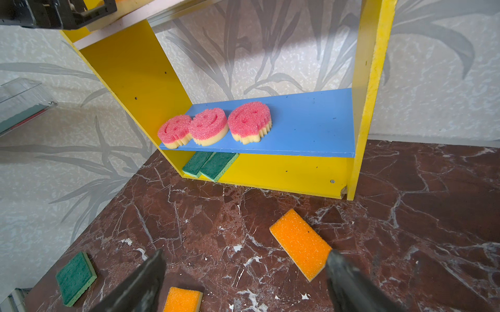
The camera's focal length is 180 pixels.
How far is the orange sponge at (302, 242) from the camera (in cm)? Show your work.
Real size ≈ 6.8 cm
Edge pixels: (288, 255), (315, 232)
Size in the image = sqrt((315 - 288)^2 + (255 - 232)^2) = 35 px
Distance from the camera = focal length * real size / size in the image = 180 * 6.8 / 35 = 35.0 cm
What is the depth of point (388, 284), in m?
0.291
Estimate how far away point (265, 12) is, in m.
0.421
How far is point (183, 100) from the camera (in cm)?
59.3
